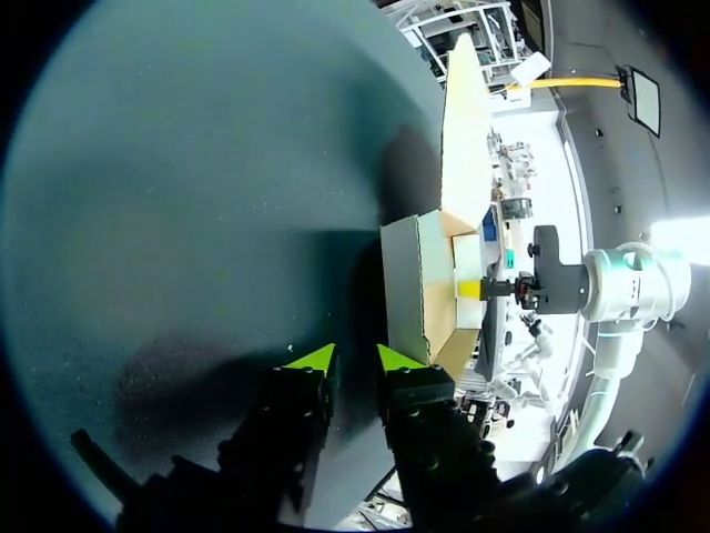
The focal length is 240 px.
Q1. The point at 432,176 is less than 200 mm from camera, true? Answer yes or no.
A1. no

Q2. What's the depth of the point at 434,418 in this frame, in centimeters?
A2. 6.0 cm

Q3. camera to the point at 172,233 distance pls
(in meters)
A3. 0.059 m

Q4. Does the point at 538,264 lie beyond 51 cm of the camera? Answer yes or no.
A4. no

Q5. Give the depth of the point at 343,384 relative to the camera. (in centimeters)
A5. 11.9 cm

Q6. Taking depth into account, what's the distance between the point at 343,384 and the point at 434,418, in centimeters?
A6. 7.0 cm

